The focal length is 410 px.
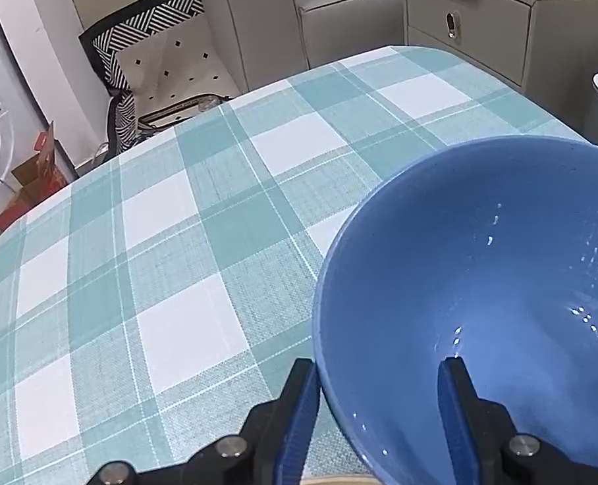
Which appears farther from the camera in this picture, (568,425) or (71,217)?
(71,217)

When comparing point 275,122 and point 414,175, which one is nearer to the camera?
point 414,175

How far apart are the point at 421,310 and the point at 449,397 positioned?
0.085 meters

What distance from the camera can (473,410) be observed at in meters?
0.084

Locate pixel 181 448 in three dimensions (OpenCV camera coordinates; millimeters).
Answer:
(-79, 124, 221)

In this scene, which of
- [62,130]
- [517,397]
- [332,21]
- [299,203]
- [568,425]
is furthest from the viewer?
[62,130]

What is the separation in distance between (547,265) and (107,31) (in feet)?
5.912

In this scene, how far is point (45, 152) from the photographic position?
1003mm

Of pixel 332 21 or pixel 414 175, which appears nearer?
pixel 414 175

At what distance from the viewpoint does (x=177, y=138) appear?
45.1 centimetres

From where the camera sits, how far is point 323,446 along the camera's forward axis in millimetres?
205

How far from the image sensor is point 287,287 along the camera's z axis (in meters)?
0.281

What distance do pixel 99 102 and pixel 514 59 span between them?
143.5 centimetres

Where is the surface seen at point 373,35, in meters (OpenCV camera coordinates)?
(0.192, -0.613, 1.069)

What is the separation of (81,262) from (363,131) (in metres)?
0.302

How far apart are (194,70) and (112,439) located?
1.761m

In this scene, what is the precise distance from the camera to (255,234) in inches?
12.65

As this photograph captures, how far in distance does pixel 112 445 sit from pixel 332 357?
0.663 ft

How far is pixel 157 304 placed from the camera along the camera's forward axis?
0.979 feet

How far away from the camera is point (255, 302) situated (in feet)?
0.916

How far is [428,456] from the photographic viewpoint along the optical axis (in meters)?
0.136

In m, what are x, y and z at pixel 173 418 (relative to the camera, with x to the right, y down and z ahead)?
(-0.085, 0.110, 0.235)

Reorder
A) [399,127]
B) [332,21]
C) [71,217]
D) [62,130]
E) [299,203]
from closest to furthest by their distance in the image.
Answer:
[299,203] → [399,127] → [71,217] → [332,21] → [62,130]
